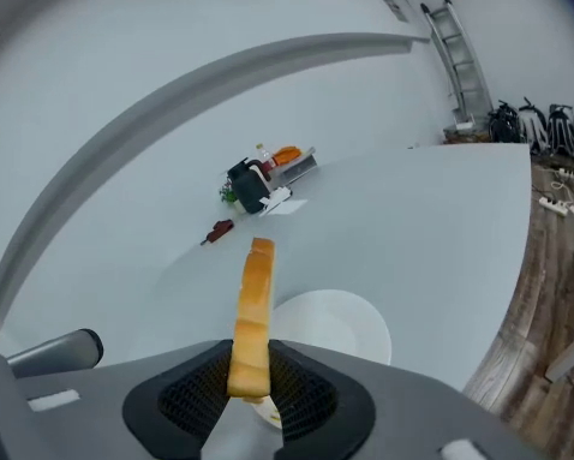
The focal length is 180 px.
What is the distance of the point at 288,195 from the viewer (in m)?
0.679

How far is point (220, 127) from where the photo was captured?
2.751 feet

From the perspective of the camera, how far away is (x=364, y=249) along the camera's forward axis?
26.2 centimetres

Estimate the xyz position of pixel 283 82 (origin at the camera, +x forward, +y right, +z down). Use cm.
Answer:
(93.8, 1.6, -87.3)

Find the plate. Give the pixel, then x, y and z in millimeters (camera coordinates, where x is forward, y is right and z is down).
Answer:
[341,324], at (172, 59, 95)

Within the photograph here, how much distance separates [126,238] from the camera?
27.90 inches

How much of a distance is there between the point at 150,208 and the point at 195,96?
2.058ft

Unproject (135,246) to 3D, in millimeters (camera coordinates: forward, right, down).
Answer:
(733, -776, 74)

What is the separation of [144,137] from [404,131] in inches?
74.15

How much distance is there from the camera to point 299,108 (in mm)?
1001

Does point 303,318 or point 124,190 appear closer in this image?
point 303,318

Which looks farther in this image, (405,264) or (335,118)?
(335,118)

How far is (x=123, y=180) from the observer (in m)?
0.668

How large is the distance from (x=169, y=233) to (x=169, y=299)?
488 millimetres

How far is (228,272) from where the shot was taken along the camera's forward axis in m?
0.411

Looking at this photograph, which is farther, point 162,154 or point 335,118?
point 335,118

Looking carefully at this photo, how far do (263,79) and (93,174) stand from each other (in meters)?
1.056

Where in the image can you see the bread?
[253,310]

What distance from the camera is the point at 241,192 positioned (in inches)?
28.36
